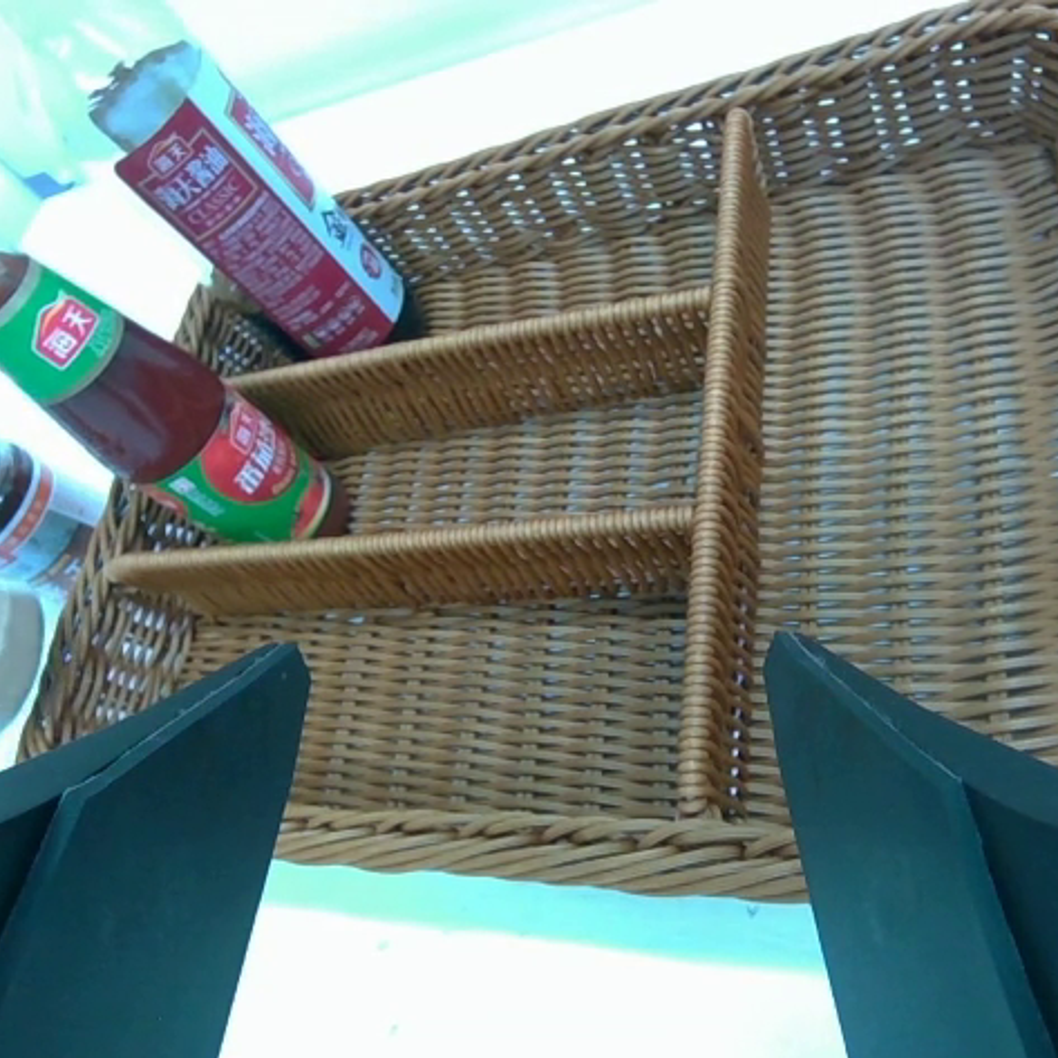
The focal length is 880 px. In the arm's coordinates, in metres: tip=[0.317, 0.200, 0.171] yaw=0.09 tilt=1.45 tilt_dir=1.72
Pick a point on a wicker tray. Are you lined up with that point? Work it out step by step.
Wicker tray: at (1014, 513)
Where the gripper would land, going straight down: (703, 797)
Offset right in the picture ≈ 0.093 m
Offset up in the picture ≈ 0.087 m
Picture right, in the arm's axes = (cos(yaw), sin(yaw)) = (cos(0.09), sin(0.09)) = (0.996, 0.090)
Picture up, in the arm's axes = (-sin(yaw), cos(yaw)) = (-0.090, 0.996)
Move = offset right × picture right + offset up × picture up = 0.093 × (0.996, 0.090) + 0.087 × (-0.090, 0.996) = (0.085, 0.095) m
Target = tip + move = (0.317, 0.200) + (0.085, 0.095) = (0.402, 0.295) m
Length of the move = √(0.085² + 0.095²) = 0.127 m
Lined up (within 0.02 m)? 0.127 ≥ 0.02, so no
